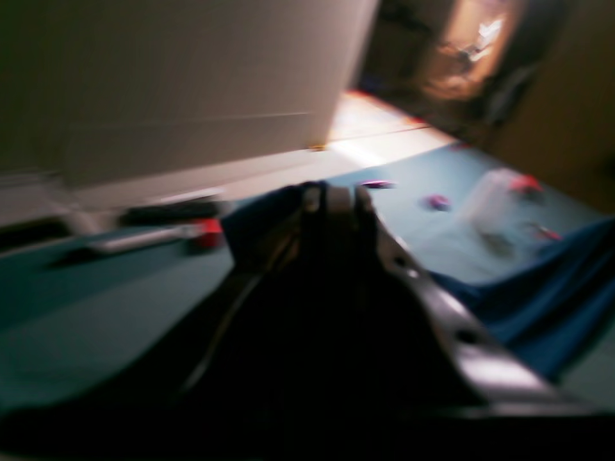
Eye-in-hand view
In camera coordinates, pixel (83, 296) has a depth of 405 mm.
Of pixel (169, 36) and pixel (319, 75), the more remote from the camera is pixel (319, 75).
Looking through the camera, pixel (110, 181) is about 575 mm away.
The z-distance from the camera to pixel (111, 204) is 537 mm.
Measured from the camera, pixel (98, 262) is 445 mm away.
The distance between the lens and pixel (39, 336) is 360 mm.
